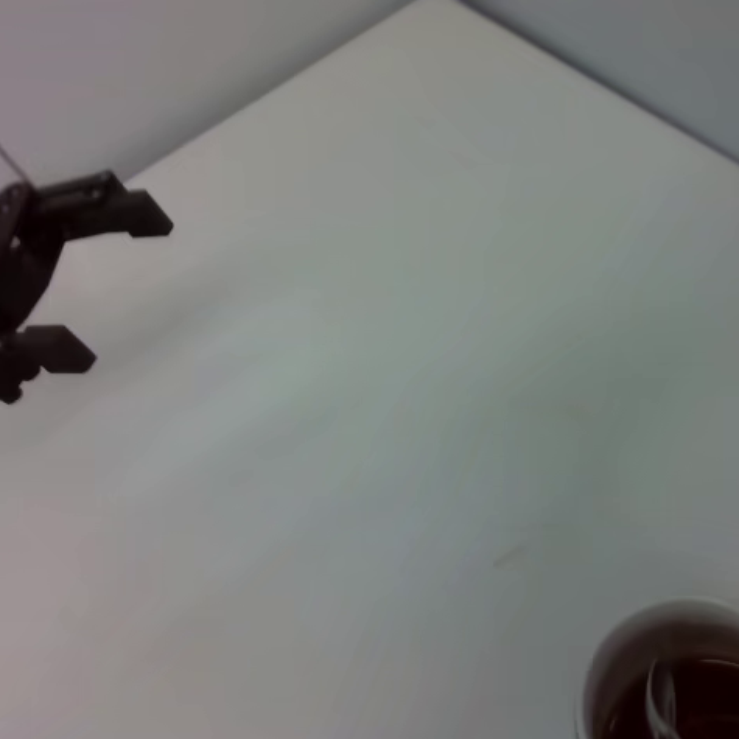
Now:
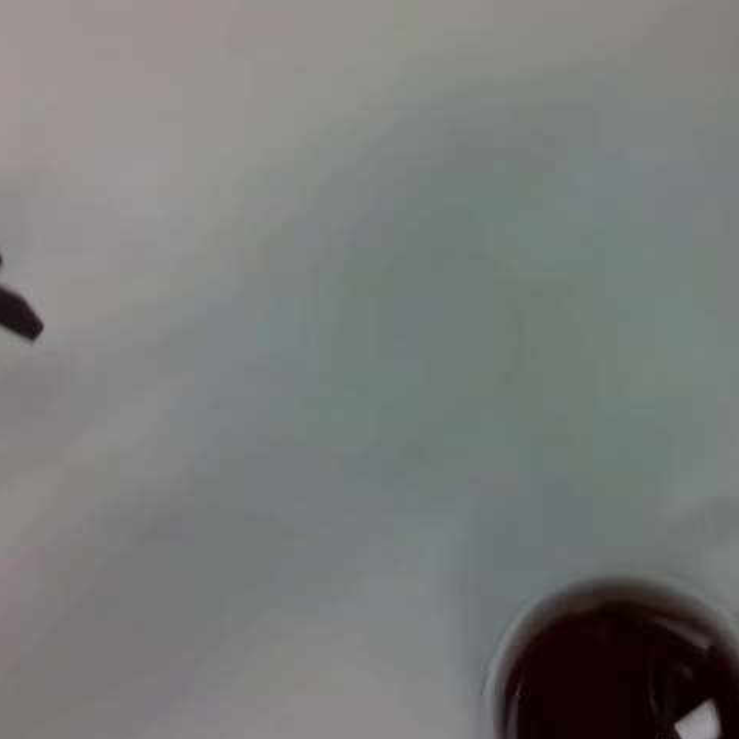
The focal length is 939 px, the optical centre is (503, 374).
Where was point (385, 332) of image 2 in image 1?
[486, 466]
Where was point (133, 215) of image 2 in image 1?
[287, 399]
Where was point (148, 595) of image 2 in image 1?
[308, 689]
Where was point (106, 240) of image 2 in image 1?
[267, 419]
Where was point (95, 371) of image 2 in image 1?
[261, 518]
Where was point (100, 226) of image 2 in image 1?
[262, 410]
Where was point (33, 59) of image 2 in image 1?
[208, 295]
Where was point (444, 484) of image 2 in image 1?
[541, 580]
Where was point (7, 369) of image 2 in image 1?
[193, 523]
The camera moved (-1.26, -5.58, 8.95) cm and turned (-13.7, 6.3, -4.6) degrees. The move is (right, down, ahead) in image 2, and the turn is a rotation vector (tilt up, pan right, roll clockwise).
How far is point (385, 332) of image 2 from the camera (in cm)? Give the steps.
Same point in image 1: (486, 466)
Lens distortion: small
Without the rotation = (486, 466) rotated by (13.7, -6.3, 4.6) degrees = (383, 234)
Parallax in y = 234 - 332 = -98 px
Pixels from centre = 234 - 374 = -140 px
Depth = (focal length * move down - pixels from centre * move ahead) / parallax = (939 * (-5.58) - (-140) * 8.95) / (-98) = (-5239.62 - (-1253)) / (-98) = -3986.62 / (-98) = 40.7 cm
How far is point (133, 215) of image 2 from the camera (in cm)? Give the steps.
Same point in image 1: (287, 399)
Lens distortion: small
Without the rotation = (287, 399) rotated by (13.7, -6.3, 4.6) degrees = (176, 145)
Parallax in y = 145 - 215 = -70 px
Pixels from centre = 145 - 374 = -229 px
Depth = (focal length * move down - pixels from centre * move ahead) / parallax = (939 * (-5.58) - (-229) * 8.95) / (-70) = (-5239.62 - (-2049.55)) / (-70) = -3190.07 / (-70) = 45.6 cm
